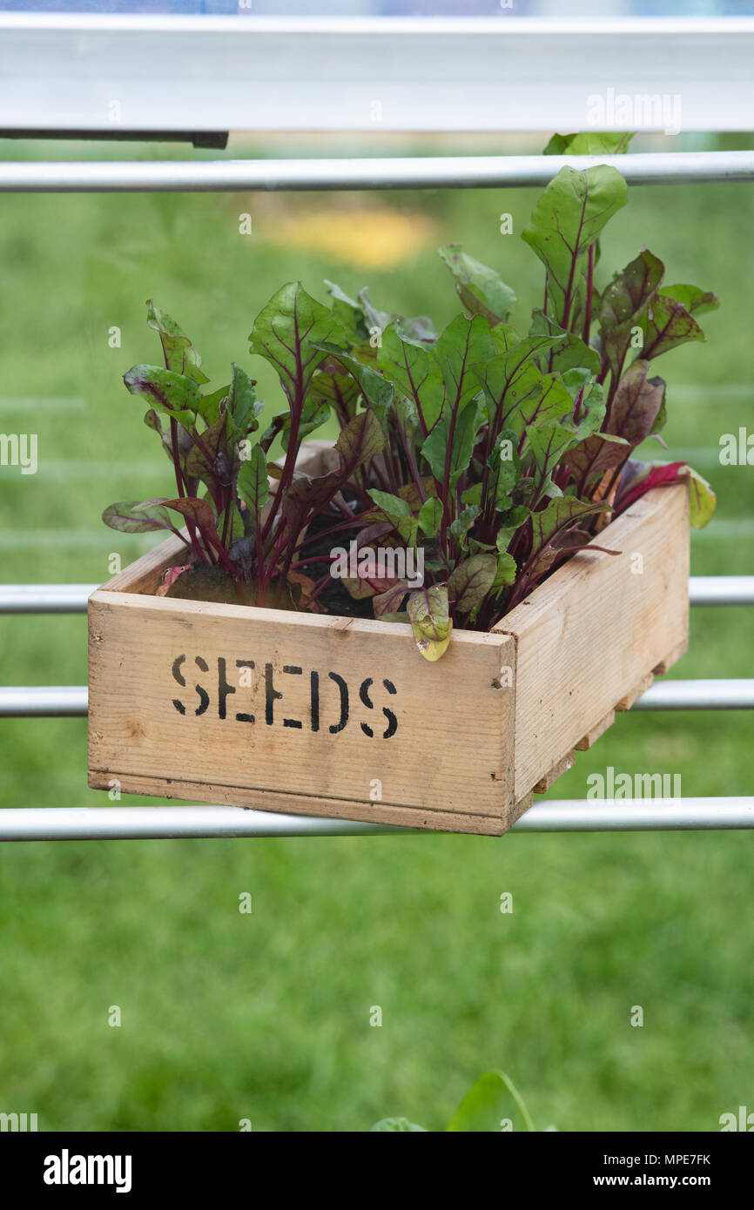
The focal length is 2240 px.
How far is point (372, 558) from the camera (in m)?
1.265
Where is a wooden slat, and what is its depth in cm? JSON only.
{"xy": [319, 805], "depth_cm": 124.5}
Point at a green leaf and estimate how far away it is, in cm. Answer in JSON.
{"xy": [573, 232], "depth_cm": 131.3}
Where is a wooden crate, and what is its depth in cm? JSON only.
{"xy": [379, 689], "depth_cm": 122.0}
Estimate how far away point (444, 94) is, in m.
1.420
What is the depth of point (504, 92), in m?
1.426
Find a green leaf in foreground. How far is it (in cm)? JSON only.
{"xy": [489, 1105], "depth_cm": 144.6}
